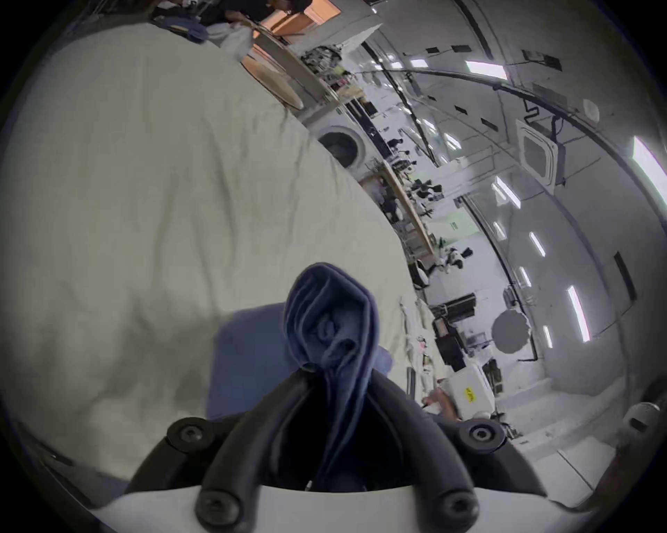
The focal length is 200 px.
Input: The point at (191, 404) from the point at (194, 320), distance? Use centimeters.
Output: 9.6
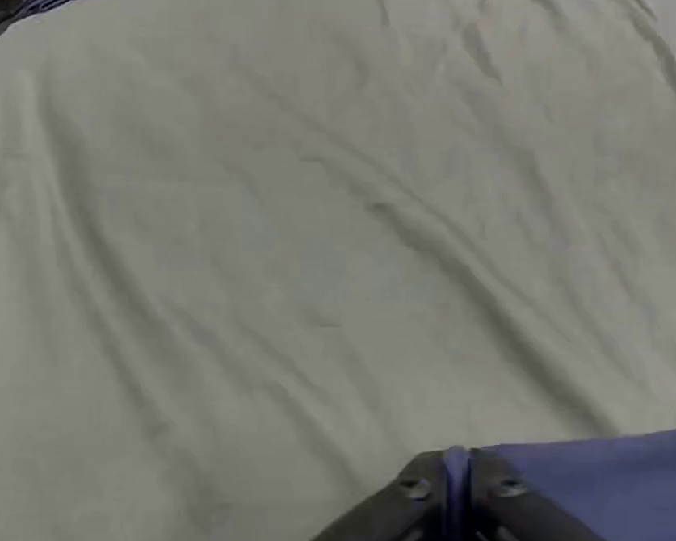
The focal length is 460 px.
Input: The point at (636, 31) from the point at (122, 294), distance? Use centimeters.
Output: 51.4
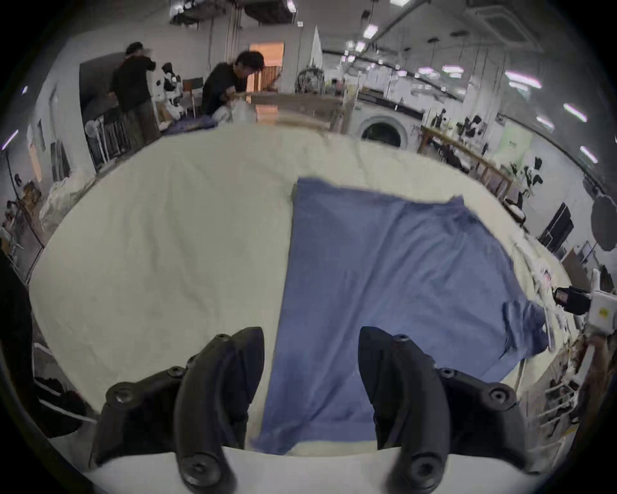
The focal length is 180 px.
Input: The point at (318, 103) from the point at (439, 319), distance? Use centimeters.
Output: 161.5
